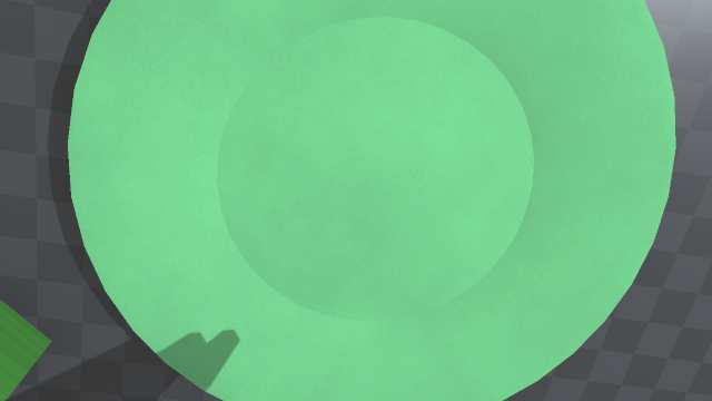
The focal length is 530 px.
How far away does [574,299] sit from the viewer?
0.558 feet

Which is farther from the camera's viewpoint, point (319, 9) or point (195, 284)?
point (195, 284)

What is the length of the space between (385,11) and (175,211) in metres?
0.08

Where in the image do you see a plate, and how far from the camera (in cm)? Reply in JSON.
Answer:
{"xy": [369, 187], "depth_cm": 16.2}

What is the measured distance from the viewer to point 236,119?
152 mm

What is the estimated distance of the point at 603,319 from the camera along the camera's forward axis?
0.17 metres

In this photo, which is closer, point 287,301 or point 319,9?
point 319,9

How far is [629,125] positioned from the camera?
0.496ft

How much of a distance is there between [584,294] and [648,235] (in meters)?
0.03

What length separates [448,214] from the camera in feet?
0.55

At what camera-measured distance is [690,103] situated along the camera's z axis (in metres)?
0.16

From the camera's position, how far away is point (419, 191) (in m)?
0.16

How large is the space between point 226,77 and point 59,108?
0.05 metres

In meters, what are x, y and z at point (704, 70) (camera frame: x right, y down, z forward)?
(0.105, -0.039, 0.161)

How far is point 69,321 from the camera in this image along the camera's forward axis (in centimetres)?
17.4

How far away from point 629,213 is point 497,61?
2.39 inches

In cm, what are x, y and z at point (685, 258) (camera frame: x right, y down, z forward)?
(11.3, 2.0, 18.3)
